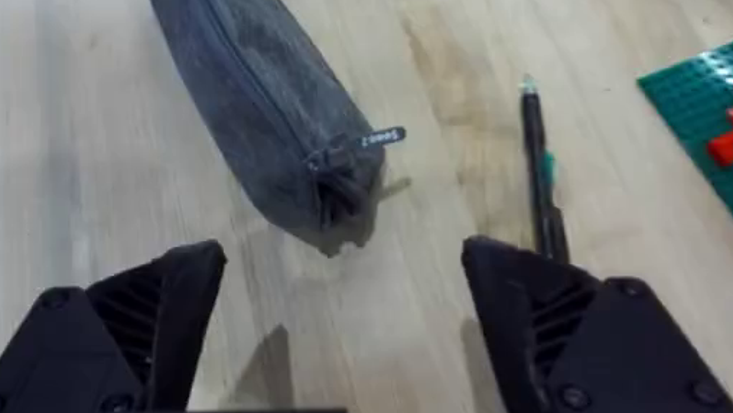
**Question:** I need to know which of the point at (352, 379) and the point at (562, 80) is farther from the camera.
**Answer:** the point at (562, 80)

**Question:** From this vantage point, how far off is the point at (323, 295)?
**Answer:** 29.6 cm

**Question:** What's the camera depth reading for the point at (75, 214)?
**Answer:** 31.7 cm

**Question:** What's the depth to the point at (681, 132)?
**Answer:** 32.8 cm

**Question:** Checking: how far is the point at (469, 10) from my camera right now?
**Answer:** 36.8 cm

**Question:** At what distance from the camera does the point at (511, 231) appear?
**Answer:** 30.8 cm

